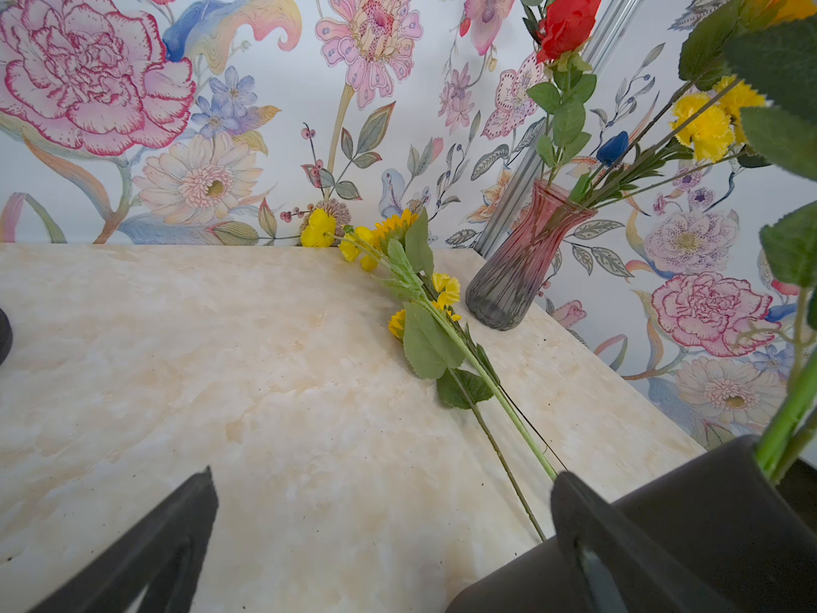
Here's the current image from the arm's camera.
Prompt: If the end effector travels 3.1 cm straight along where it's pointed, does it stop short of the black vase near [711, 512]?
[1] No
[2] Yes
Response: [1]

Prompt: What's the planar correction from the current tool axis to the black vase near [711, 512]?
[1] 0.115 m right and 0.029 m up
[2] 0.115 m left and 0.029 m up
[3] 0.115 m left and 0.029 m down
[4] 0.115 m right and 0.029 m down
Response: [4]

